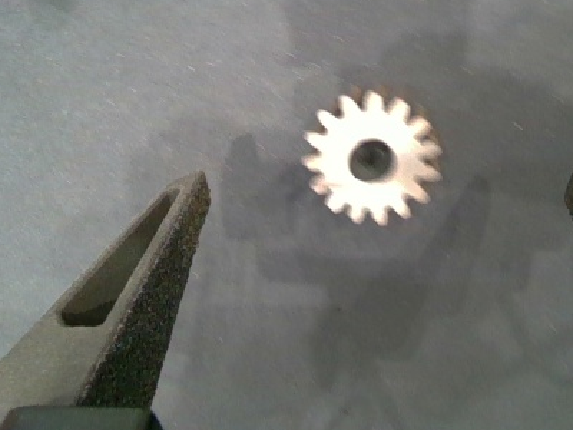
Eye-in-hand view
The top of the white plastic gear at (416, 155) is 2.4 centimeters above the work surface.
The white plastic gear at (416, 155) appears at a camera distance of 14.4 centimeters.
